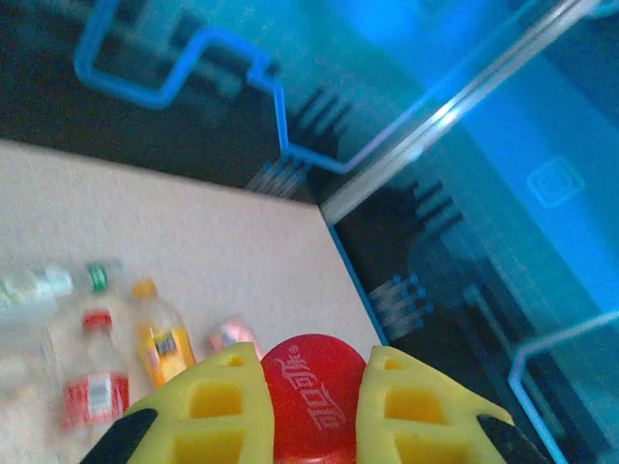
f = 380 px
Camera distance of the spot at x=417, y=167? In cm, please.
It's 89.2 cm away.
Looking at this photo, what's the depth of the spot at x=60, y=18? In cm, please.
Maybe 42.8 cm.
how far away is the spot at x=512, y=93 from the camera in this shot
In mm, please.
It's about 761 mm away.
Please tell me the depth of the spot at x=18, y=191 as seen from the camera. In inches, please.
19.6 in.
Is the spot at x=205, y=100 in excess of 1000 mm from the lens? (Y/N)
N
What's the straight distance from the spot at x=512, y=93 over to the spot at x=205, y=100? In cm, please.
approx 60.7 cm
